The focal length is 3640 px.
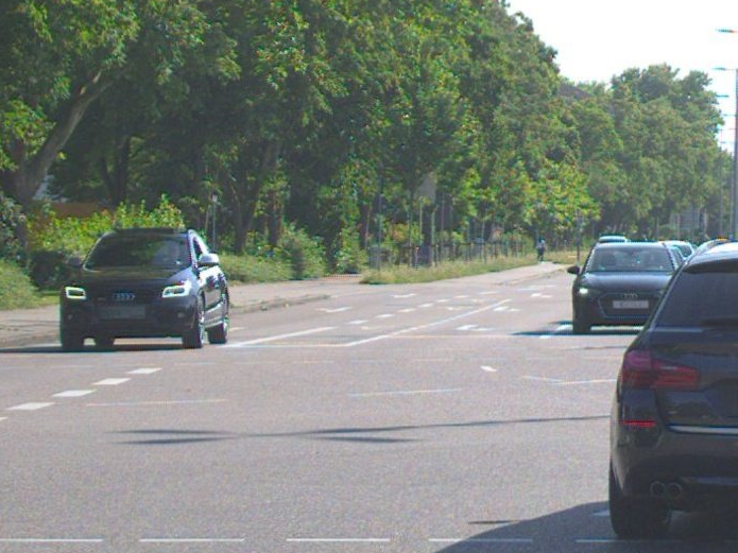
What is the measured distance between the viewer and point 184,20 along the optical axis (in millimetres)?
73933

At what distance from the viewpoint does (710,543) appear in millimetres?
17088

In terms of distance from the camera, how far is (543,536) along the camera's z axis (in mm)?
17424

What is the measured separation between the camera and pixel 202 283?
4935cm

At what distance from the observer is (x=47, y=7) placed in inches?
2797
